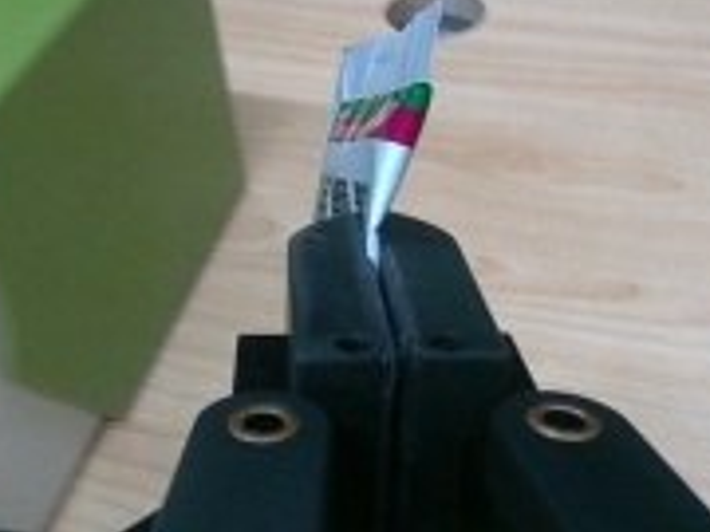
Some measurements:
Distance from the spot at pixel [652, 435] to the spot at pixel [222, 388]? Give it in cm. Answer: 13.5 cm.
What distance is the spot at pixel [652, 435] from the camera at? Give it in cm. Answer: 26.7 cm.
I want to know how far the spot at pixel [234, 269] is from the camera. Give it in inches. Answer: 12.6 in.
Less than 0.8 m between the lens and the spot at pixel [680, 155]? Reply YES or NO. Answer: YES.
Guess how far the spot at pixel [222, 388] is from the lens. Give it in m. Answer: 0.285 m.
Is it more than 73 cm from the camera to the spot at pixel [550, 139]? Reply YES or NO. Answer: NO.
